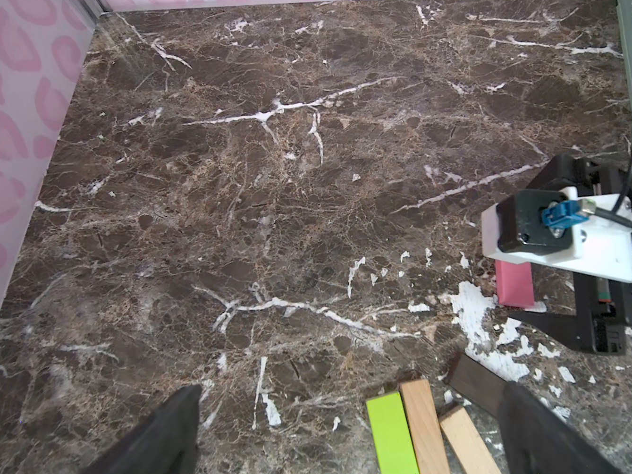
In the image from the wrist camera, what shift lines the gripper up on the green block at (398, 464)? Answer: 4.0 centimetres to the right and 18.9 centimetres down
Which way to the pink block at (511, 275) from the tool tip, left or right? Answer: Right
What depth would a depth sensor at the camera report for the green block at (398, 464)? Answer: 25.4 centimetres
Along the gripper's axis, how far is the pink block at (511, 275) ahead of the jaws? Answer: 19.0 centimetres
